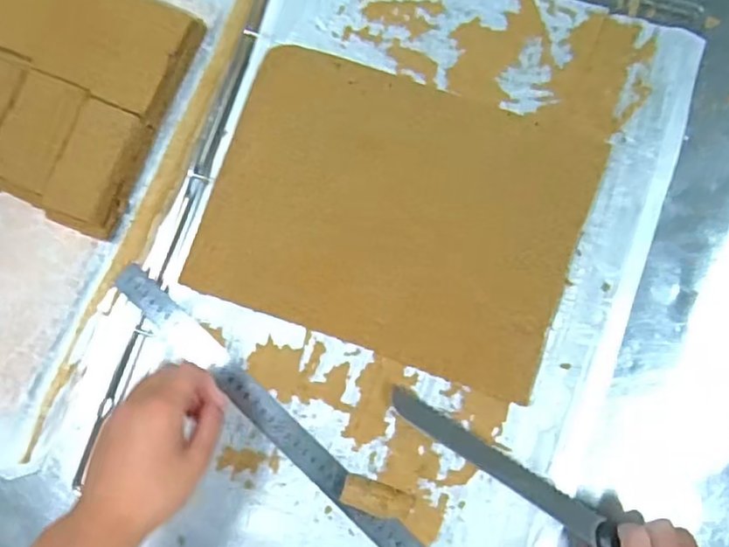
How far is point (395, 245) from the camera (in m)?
0.539
